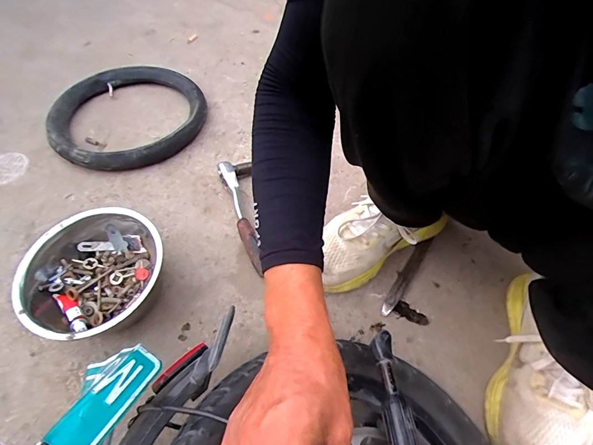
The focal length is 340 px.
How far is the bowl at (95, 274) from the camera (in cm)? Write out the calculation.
Endpoints: (14, 276), (160, 276)
True size ≈ 20.8 cm
Apparent size = 160 - 14 = 146 px
Distance from the camera = focal length · true size / apparent size = 340 · 20.8 / 146 = 48.4 cm
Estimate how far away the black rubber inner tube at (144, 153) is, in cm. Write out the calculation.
Endpoints: (45, 119), (206, 118)
True size ≈ 34.0 cm
Apparent size = √((206 - 45)² + (119 - 118)²) = 161 px
Distance from the camera = focal length · true size / apparent size = 340 · 34.0 / 161 = 71.8 cm
